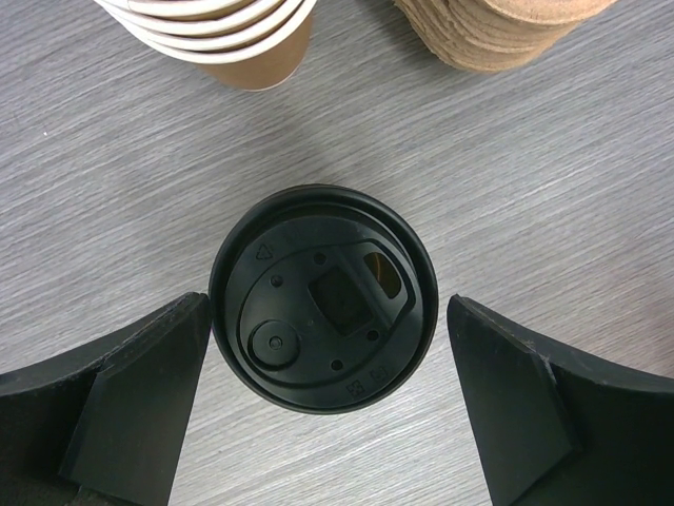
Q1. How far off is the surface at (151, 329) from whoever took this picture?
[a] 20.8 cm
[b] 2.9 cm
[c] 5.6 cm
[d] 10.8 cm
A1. [d]

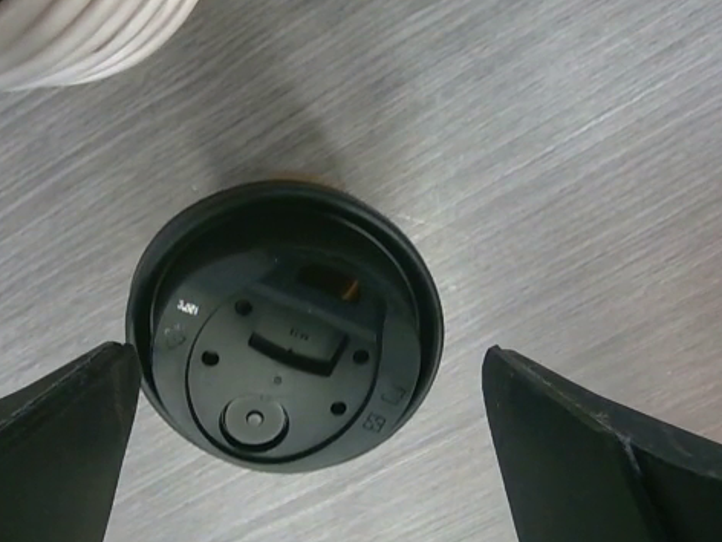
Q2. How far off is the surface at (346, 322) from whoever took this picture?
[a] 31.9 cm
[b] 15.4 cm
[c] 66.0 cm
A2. [b]

